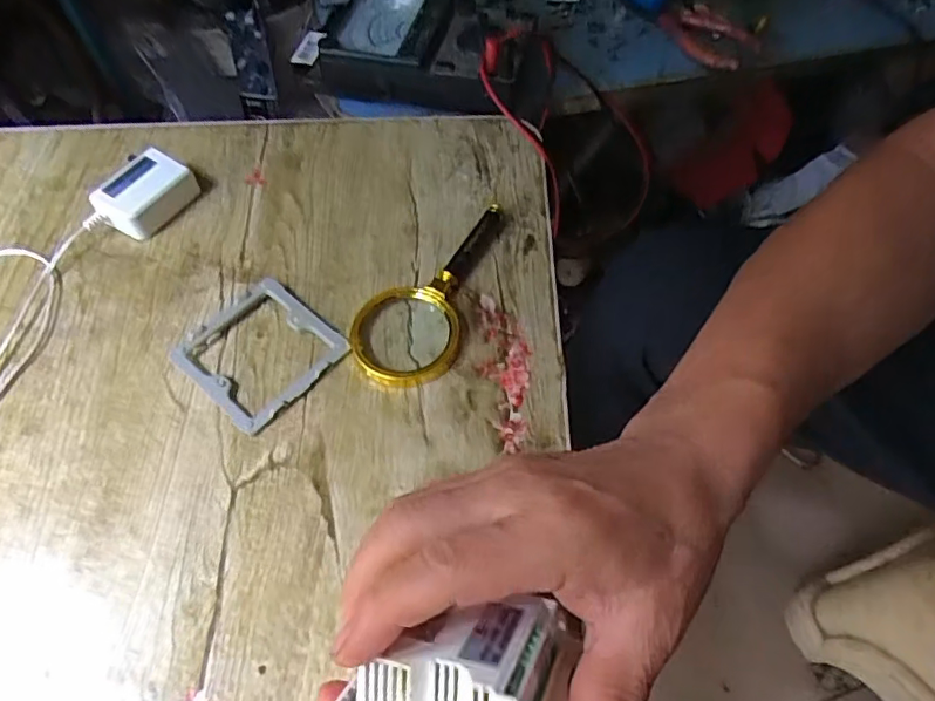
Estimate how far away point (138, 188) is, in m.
0.465
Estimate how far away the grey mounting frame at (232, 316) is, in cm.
41.6
